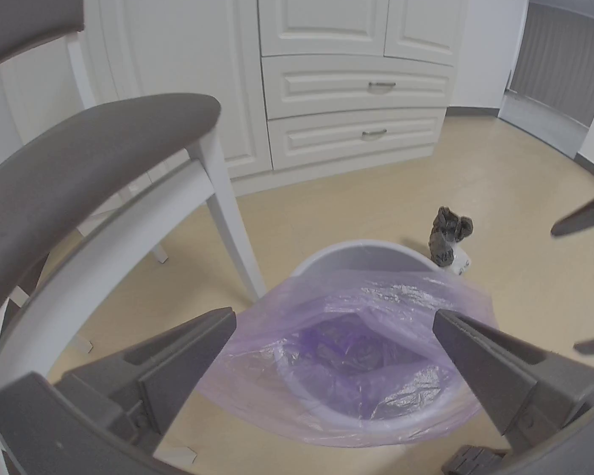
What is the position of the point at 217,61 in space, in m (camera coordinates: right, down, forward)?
(-0.223, -0.441, 0.448)

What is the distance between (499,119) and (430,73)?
1.894 m

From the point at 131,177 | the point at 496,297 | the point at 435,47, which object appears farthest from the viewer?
the point at 435,47

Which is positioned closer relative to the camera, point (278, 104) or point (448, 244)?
point (448, 244)

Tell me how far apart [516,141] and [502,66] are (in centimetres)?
81.8

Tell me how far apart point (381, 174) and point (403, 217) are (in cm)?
26.3

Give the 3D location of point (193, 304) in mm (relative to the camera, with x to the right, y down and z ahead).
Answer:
(-254, 166, 518)

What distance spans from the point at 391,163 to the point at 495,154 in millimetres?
799

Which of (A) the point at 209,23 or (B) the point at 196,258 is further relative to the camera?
(B) the point at 196,258

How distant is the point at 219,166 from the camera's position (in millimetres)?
216

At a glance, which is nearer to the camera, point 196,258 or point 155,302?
point 155,302

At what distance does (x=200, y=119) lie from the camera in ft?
0.502

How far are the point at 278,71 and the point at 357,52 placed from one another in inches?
9.99

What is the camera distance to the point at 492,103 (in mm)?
1358

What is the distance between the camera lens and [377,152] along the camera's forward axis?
81.4cm

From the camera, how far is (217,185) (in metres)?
0.222

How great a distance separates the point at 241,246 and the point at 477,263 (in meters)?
0.622

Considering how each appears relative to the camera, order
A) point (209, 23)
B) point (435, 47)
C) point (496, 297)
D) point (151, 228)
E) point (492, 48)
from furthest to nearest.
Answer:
point (492, 48) > point (435, 47) > point (496, 297) > point (209, 23) > point (151, 228)

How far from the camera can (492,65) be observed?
3.451 ft

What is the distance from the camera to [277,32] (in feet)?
1.402

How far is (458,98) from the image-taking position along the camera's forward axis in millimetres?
1274

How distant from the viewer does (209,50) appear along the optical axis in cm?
42.3

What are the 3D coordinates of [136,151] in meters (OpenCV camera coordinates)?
(-0.104, -0.050, 0.119)
